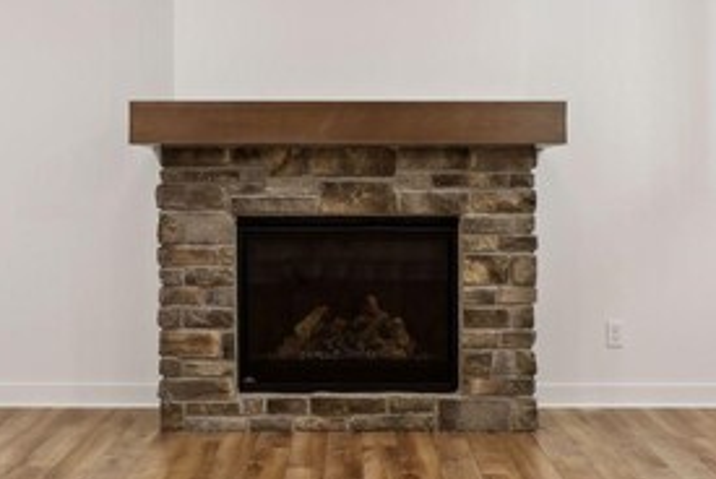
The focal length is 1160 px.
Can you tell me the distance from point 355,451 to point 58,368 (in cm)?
161

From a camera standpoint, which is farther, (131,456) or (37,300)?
(37,300)

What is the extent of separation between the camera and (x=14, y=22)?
208 inches

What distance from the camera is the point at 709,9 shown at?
5.35 m

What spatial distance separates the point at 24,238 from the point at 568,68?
2.62 metres

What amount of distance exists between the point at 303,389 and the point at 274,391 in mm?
124

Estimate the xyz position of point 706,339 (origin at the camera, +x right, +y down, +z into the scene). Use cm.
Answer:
(161, 46, 539)

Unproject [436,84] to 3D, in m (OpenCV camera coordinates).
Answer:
(0.34, -0.67, 5.04)

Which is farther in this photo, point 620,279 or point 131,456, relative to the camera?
point 620,279

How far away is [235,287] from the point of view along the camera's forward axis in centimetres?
499

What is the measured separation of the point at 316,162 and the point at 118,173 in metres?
0.99

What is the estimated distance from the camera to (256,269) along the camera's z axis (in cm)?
510

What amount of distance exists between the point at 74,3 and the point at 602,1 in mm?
2427

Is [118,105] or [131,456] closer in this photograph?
[131,456]

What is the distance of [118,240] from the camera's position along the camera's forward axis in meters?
5.32

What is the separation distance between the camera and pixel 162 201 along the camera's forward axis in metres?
4.94

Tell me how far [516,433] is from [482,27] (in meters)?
1.75

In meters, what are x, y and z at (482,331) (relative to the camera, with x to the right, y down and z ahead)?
(0.53, 0.39, 4.98)

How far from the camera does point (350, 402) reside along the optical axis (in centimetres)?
495

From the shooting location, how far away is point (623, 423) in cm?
505

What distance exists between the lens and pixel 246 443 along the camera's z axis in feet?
15.5
